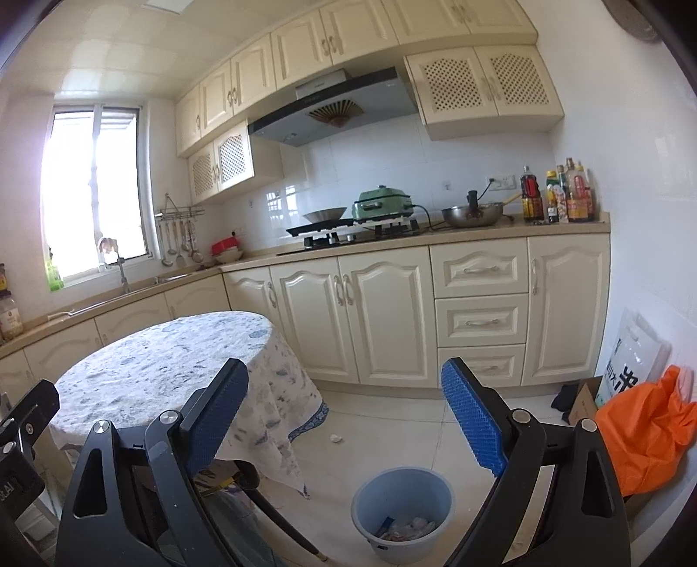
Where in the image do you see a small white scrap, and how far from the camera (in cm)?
[336,438], 100.1 cm

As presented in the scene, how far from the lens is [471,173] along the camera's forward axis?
125.5 centimetres

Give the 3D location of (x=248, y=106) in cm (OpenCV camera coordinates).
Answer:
(-55.3, -105.5, 125.1)

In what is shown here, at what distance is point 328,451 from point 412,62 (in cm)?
180.5

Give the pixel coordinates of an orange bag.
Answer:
(649, 428)

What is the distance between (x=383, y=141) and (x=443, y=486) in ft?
5.337

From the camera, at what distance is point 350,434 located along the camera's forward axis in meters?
1.022

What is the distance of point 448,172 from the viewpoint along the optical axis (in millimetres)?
1307

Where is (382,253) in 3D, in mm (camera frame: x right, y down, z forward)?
(158, -127, 1050)

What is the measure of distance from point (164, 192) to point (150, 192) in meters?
0.122

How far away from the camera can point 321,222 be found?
130.1 cm

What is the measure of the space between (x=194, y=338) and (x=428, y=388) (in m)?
1.016

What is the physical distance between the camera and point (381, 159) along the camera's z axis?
144.7 cm

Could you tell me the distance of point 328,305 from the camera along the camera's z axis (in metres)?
1.222

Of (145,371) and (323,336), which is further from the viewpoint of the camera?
(323,336)

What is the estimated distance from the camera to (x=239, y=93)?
4.108 feet

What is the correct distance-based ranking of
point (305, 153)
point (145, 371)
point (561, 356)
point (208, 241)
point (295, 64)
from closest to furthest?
1. point (145, 371)
2. point (561, 356)
3. point (295, 64)
4. point (305, 153)
5. point (208, 241)

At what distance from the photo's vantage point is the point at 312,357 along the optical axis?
1349 millimetres

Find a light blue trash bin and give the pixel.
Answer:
(403, 513)

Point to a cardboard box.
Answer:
(582, 399)

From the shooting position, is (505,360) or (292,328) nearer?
(505,360)
